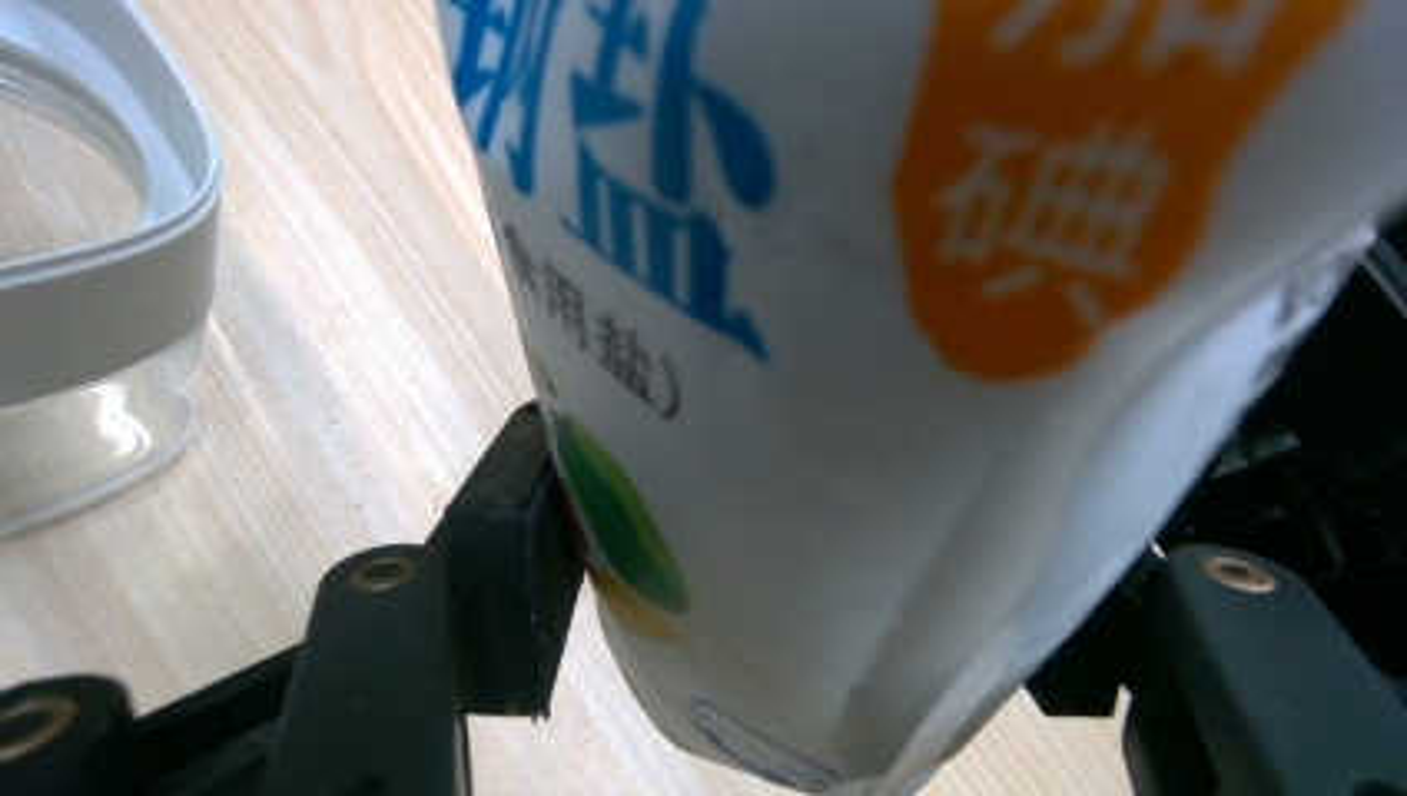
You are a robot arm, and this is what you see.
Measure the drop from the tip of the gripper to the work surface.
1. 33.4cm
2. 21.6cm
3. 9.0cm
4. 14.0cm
4
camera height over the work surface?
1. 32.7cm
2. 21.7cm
2
